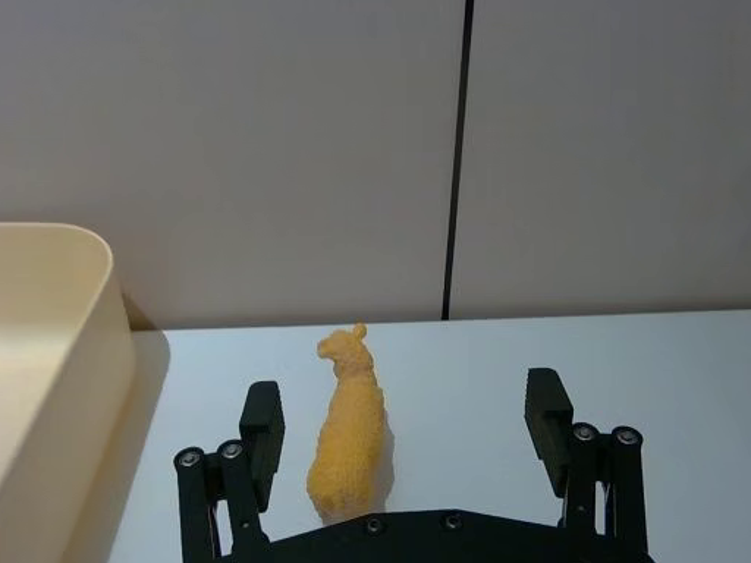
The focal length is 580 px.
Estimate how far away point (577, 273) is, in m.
0.39
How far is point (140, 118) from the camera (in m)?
0.31
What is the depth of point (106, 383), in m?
0.29
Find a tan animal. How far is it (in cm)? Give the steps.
Location: (341, 478)
Edges: (324, 421), (383, 426)
Apparent span = sqrt((383 - 324)**2 + (426 - 421)**2) = 59 px
Real span ~ 2.6 cm
Depth = focal length * real span / apparent span = 580 * 2.6 / 59 = 25.6 cm
